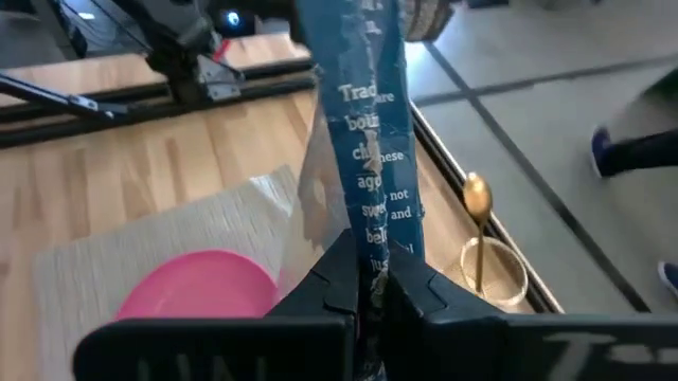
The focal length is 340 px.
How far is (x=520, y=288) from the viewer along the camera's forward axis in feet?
1.61

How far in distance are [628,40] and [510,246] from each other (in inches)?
121.42

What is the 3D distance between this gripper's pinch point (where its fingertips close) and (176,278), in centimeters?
40.5

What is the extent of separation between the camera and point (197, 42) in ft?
1.68

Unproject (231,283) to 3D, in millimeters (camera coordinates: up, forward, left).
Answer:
(-121, 449, 140)

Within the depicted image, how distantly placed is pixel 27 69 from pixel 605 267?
2028mm

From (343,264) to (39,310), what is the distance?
1.645 feet

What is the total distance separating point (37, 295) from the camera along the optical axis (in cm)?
41.6

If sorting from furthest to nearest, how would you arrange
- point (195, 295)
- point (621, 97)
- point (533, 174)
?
1. point (621, 97)
2. point (533, 174)
3. point (195, 295)

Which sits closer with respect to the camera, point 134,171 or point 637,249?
point 134,171

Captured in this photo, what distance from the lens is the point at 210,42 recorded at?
536 millimetres

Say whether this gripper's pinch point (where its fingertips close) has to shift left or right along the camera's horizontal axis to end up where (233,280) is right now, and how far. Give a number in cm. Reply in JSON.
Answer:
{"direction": "left", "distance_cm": 14.8}

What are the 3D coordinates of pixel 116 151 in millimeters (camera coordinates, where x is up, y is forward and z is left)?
(62, 546, 356)

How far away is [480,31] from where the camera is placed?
7.991 feet

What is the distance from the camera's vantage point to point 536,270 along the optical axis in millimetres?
1458

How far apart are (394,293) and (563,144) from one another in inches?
87.48

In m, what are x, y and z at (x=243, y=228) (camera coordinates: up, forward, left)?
(-0.054, 0.501, 0.139)

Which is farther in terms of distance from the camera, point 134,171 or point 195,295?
point 134,171

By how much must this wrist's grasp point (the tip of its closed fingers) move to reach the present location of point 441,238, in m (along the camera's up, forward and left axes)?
(-0.056, 0.422, -0.147)

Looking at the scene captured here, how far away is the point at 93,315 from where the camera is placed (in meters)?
0.41

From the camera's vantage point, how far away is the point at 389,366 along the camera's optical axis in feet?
0.27

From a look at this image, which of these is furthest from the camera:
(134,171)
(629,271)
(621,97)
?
(621,97)

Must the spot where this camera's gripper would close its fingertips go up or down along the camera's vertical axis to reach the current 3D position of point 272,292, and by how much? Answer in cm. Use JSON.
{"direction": "down", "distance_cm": 10.9}

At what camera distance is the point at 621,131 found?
6.609 feet

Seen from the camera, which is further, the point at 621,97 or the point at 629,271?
the point at 621,97

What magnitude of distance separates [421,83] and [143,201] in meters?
1.86

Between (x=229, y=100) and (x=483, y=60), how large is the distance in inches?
82.90
